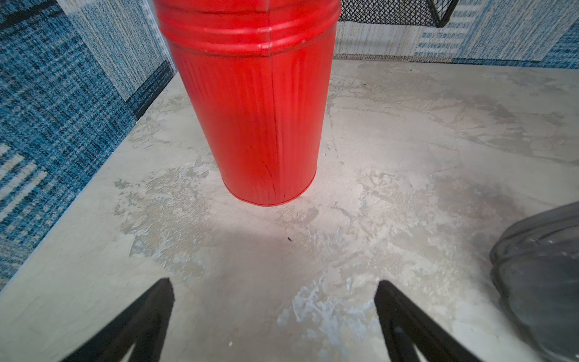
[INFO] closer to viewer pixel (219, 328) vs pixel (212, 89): pixel (212, 89)
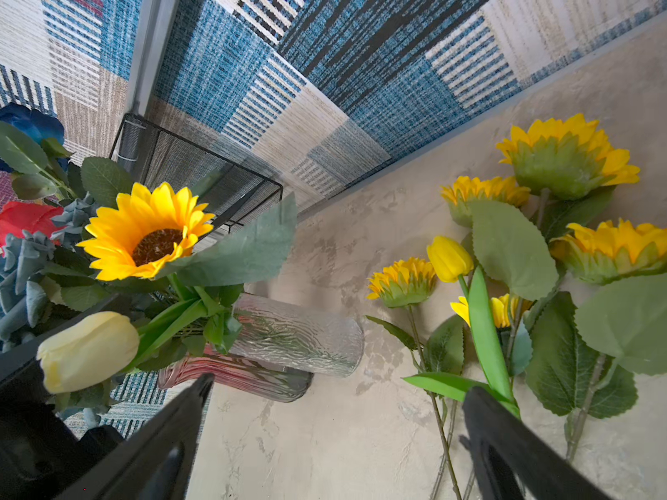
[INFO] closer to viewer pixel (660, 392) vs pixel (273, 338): pixel (660, 392)
